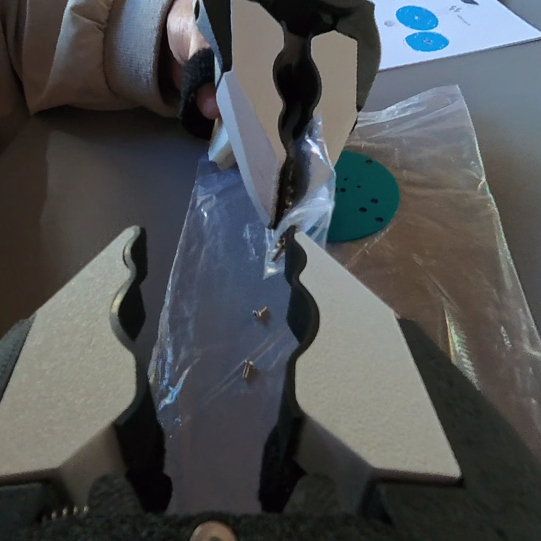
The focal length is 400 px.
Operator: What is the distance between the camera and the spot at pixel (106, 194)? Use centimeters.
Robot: I'd estimate 25.9 centimeters.
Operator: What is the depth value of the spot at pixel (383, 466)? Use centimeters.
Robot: Depth: 6.5 centimeters.
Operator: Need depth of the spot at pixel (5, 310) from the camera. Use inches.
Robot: The spot at pixel (5, 310) sits about 8.0 inches away.
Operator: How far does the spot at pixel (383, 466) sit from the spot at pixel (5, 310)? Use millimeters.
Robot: Around 216 millimeters, point to point.
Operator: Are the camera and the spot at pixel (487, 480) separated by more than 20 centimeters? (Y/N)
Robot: N
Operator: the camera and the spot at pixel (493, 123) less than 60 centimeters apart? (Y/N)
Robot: Y
